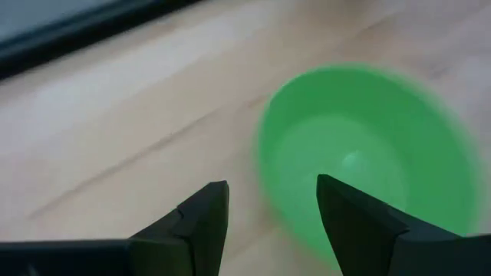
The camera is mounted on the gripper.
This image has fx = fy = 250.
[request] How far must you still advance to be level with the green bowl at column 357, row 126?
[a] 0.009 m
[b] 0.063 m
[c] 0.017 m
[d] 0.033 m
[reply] b
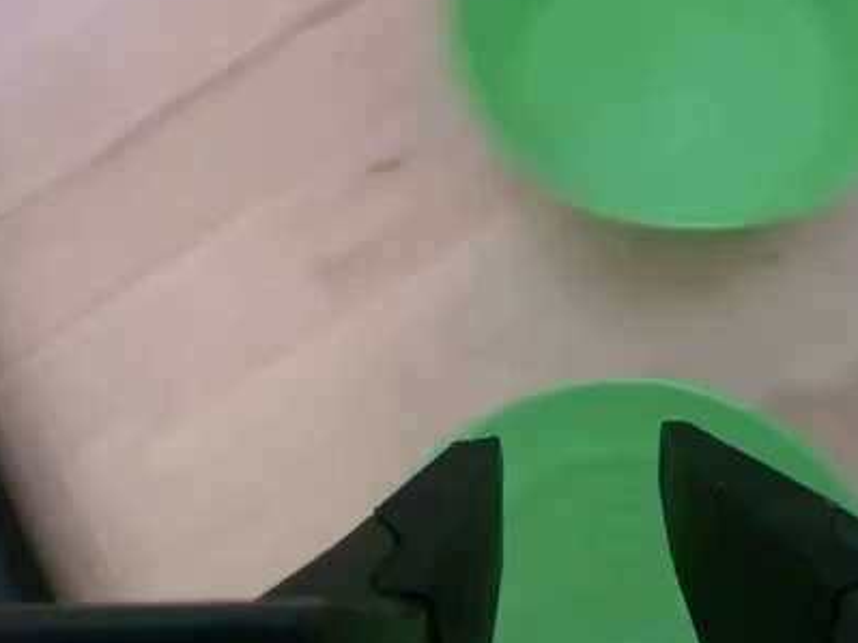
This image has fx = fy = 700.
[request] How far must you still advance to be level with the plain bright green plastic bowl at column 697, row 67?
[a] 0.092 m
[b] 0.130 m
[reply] b
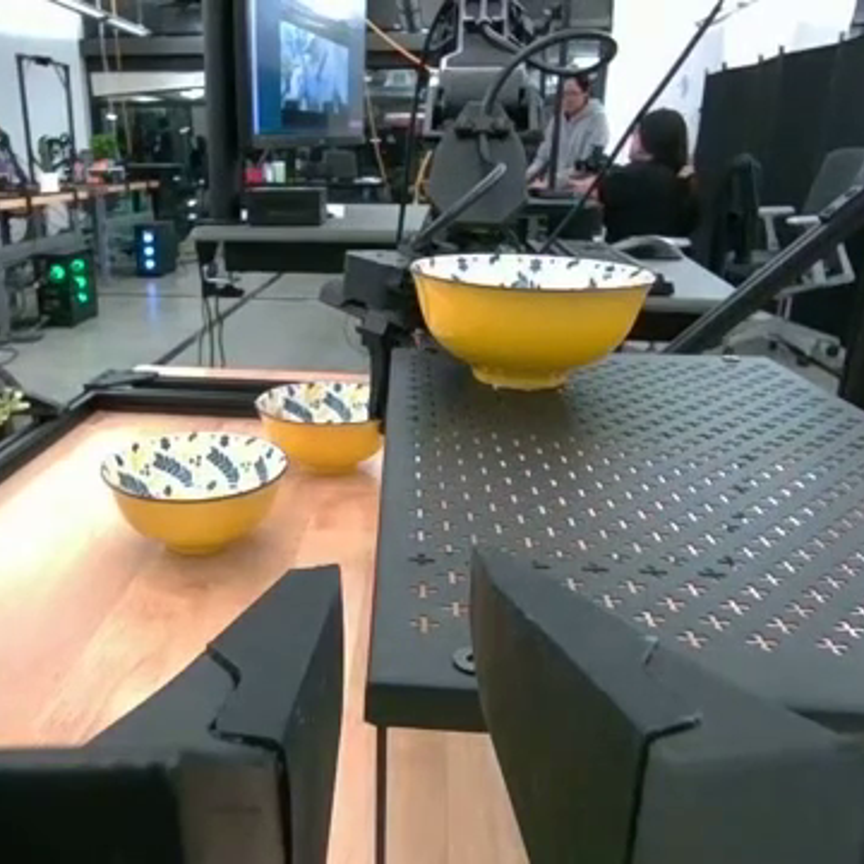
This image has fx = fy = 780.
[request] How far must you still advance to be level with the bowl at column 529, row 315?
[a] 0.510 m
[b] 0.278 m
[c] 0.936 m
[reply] b
